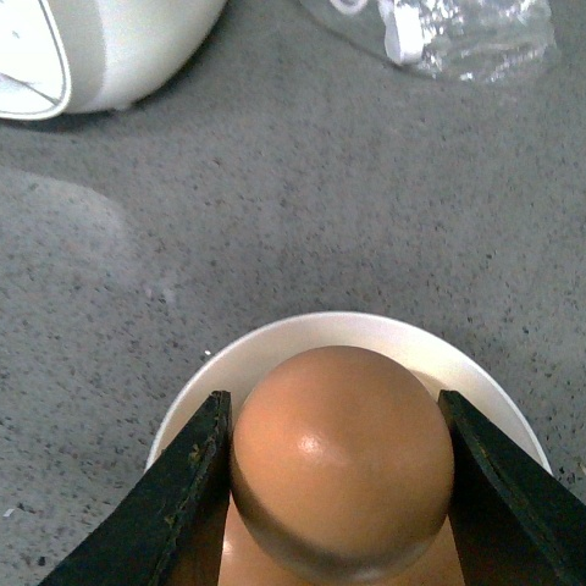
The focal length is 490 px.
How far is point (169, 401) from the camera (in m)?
0.203
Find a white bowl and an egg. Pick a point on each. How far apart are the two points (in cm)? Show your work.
White bowl: at (238, 366), depth ≈ 16.1 cm
Egg: at (344, 458), depth ≈ 7.6 cm
Difference across the image ≈ 2.5 cm
Depth difference = 16.1 - 7.6 = 8.5 cm
Distance = sqrt(difference across the image^2 + depth difference^2) = sqrt(2.5^2 + 8.5^2) = 8.9 cm
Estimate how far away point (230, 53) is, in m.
0.347
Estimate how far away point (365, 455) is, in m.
0.076
